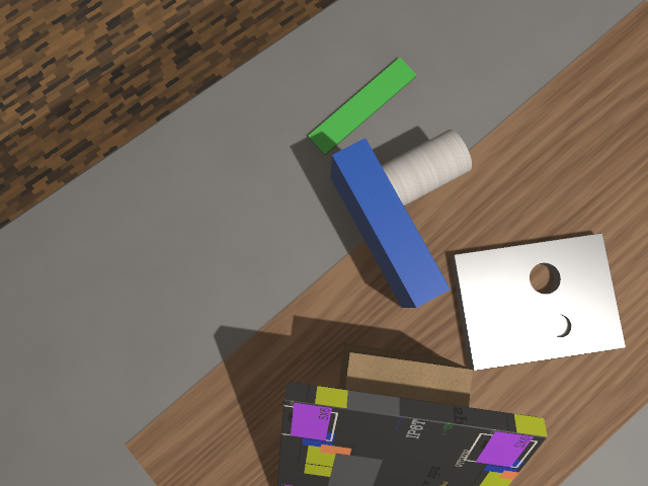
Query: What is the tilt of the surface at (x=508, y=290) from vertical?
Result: 90°
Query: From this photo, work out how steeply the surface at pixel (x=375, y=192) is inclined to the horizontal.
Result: 0°
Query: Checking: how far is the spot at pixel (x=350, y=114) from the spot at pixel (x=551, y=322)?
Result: 23 cm
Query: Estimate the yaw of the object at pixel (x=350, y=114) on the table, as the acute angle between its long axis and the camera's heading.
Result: 46°
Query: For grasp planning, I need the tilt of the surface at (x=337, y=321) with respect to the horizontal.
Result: 0°
